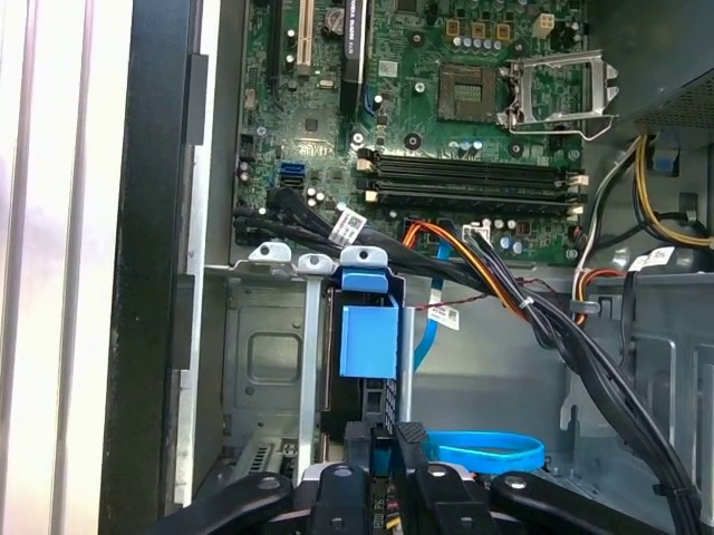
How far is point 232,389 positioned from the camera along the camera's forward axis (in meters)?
0.31

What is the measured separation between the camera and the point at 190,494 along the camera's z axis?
0.15 meters

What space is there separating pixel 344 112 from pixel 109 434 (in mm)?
230

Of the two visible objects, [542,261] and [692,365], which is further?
[542,261]

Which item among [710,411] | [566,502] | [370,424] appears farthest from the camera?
[710,411]

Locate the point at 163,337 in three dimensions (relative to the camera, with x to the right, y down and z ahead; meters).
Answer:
(-0.062, 0.020, 0.141)

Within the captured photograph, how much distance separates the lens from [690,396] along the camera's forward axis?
0.706ft

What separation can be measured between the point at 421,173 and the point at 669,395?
0.19 meters

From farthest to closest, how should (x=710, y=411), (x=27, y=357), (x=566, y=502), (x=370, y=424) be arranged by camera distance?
(x=27, y=357) > (x=710, y=411) > (x=370, y=424) > (x=566, y=502)

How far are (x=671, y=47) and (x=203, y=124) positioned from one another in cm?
26.4

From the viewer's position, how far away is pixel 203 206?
0.494 feet

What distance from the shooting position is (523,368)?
329 mm

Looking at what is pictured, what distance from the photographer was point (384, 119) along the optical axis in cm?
30.8

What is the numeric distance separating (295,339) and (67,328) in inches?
6.27

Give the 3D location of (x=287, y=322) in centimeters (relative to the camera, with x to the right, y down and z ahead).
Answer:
(-4.8, 3.4, 31.3)

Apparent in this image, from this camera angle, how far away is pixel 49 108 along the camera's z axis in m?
0.31

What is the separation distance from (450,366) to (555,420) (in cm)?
9.0

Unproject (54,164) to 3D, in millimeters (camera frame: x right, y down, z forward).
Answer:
(-214, -78, 311)

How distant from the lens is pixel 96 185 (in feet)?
1.02

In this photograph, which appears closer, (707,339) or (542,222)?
(707,339)

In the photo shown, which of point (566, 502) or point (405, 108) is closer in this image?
point (566, 502)

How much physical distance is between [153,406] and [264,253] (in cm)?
6.2

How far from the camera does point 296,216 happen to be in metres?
0.25
